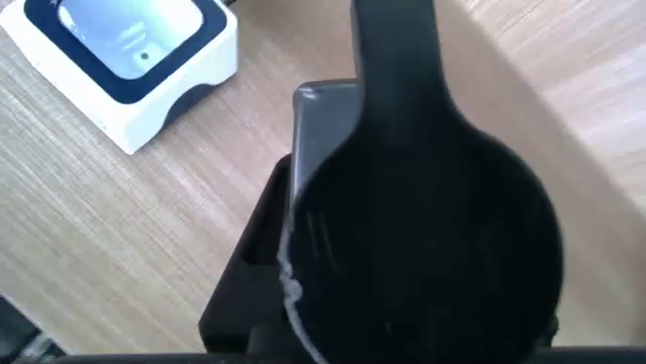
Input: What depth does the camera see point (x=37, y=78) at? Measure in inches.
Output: 10 in.
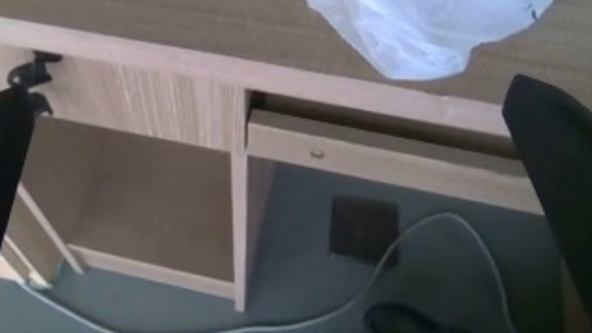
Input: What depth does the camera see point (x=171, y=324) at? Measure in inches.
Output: 39 in.
